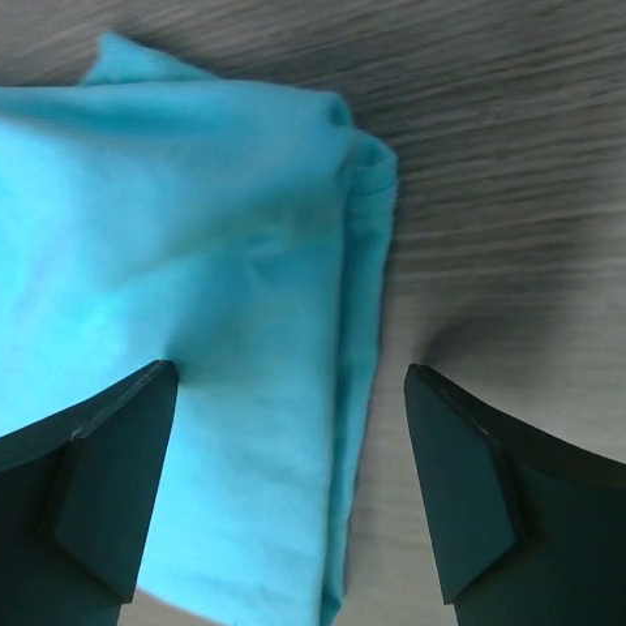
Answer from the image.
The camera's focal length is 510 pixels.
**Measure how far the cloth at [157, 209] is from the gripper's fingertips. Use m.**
0.058 metres

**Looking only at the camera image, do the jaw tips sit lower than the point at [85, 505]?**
no

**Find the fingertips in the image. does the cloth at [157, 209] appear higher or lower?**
higher

